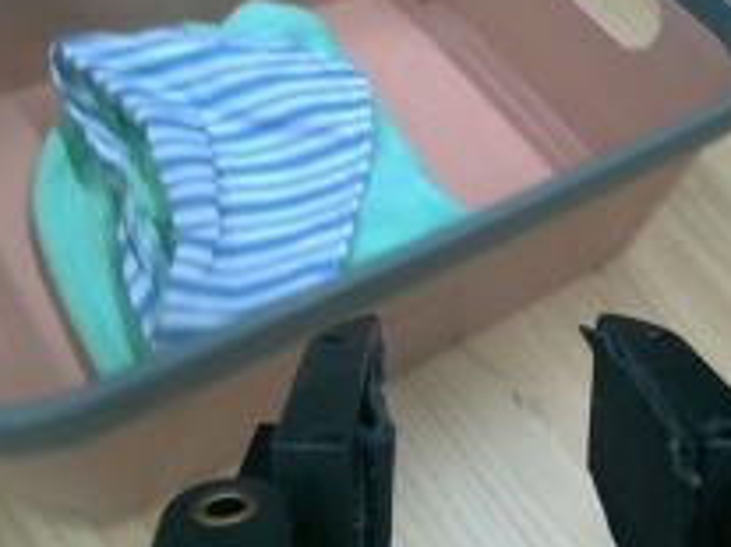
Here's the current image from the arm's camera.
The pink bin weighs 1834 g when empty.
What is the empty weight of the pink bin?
1834 g
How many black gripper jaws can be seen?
There are two black gripper jaws.
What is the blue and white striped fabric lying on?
a green cloth
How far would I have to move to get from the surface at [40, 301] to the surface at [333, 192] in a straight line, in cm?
10.2
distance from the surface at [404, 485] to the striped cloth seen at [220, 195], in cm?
11.2
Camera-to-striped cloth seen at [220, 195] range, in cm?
26.1
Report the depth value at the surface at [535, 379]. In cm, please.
26.5
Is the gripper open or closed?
It is open.
